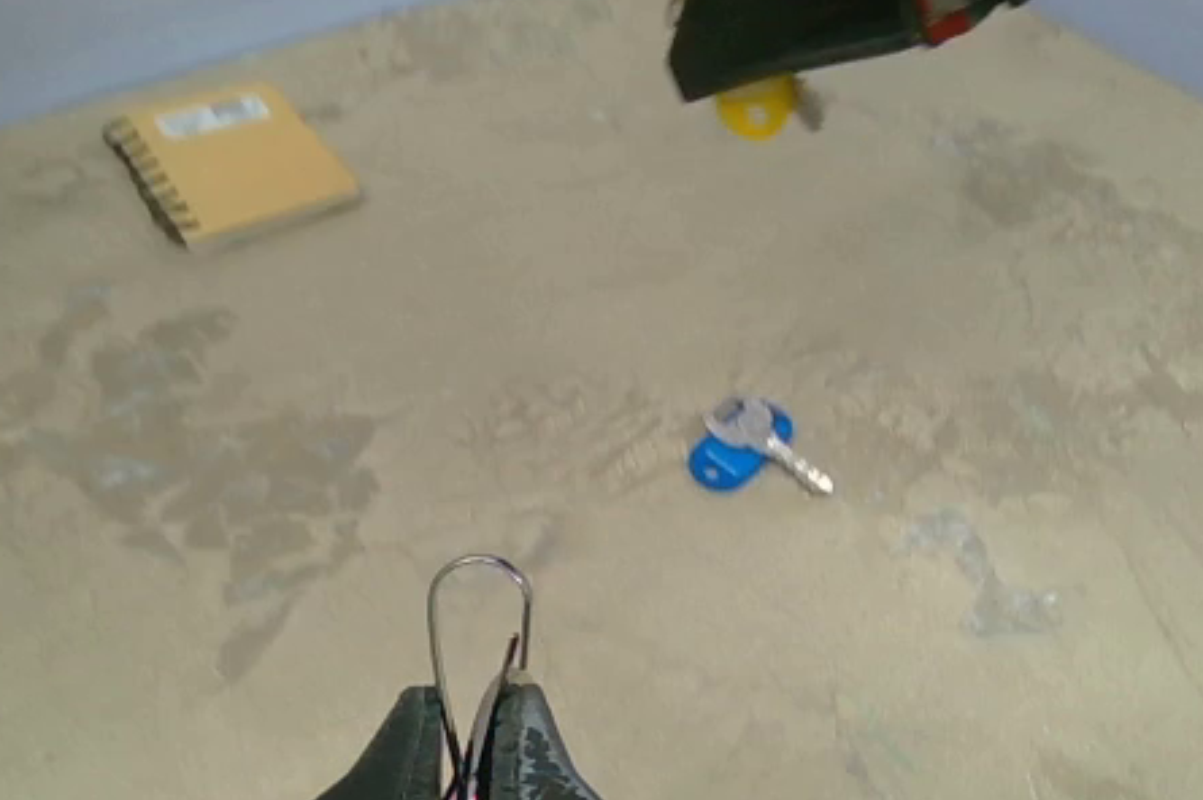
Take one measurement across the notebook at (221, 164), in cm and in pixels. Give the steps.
Actual span ≈ 8.3 cm
Endpoints: (138, 184), (319, 141)
Span in the image = sqrt((319 - 138)^2 + (184 - 141)^2) = 186 px
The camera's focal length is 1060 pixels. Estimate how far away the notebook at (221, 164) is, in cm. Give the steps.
Distance from the camera = focal length * actual span / span in the image = 1060 * 8.3 / 186 = 47.3 cm
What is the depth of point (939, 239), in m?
0.467
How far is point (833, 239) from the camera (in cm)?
46.5
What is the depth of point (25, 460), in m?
0.369
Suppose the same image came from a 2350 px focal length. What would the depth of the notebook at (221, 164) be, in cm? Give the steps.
Distance from the camera = focal length * actual span / span in the image = 2350 * 8.3 / 186 = 104.9 cm
